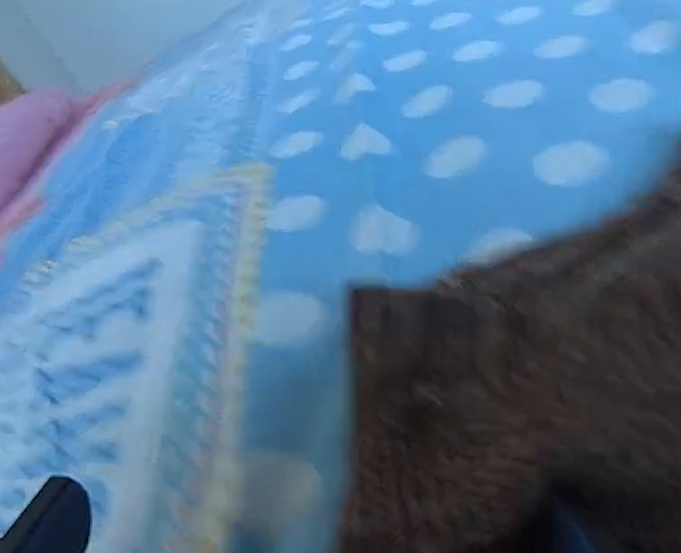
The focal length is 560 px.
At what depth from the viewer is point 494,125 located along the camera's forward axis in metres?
0.260

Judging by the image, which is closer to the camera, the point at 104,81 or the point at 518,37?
the point at 518,37

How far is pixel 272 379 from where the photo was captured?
19.9cm

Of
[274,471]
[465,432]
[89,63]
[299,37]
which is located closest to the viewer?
[465,432]

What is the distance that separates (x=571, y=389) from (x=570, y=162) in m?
0.119

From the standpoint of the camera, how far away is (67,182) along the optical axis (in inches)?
22.90

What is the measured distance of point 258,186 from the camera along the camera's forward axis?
317 millimetres

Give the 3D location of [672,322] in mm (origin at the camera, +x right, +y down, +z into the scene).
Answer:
(89, 10, 130)

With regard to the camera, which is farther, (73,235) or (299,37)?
(299,37)

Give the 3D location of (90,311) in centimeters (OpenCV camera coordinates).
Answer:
(-15.0, 1.9, 30.9)

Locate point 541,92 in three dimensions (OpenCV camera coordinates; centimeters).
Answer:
(10.3, -9.5, 26.1)

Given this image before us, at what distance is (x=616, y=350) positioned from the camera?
13.3 cm

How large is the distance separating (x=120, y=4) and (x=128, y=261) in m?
1.898

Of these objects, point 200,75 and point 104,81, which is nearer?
point 200,75

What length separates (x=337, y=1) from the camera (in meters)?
0.589

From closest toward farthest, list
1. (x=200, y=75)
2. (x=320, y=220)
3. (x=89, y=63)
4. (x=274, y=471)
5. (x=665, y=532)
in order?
(x=665, y=532) → (x=274, y=471) → (x=320, y=220) → (x=200, y=75) → (x=89, y=63)

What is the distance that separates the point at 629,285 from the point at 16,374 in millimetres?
338

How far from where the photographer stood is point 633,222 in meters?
0.164

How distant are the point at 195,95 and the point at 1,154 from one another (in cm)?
47.3

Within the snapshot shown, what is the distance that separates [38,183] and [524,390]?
0.745 m

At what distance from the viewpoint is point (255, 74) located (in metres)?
0.503

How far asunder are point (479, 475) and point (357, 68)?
33.2cm

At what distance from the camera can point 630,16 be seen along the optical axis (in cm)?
27.2
